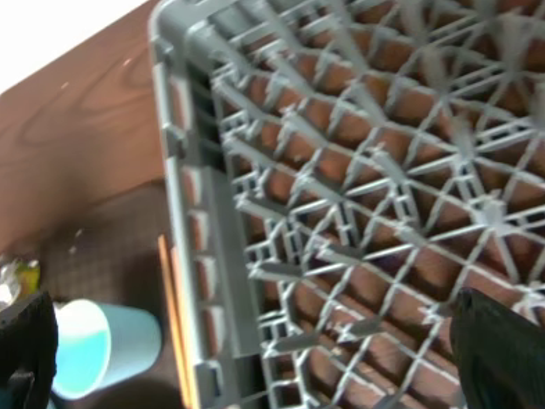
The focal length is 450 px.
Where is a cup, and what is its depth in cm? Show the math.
Pixel: (110, 333)
Opposite edges: (105, 386), (109, 306)
Apparent span = √((109 − 105)² + (386 − 306)²) = 80 px
Physical span ≈ 6.4 cm
Depth = focal length × physical span ÷ apparent span = 450 × 6.4 ÷ 80 = 36.0 cm
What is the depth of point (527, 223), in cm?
31.2
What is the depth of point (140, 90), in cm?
55.3
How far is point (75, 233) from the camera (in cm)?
53.4
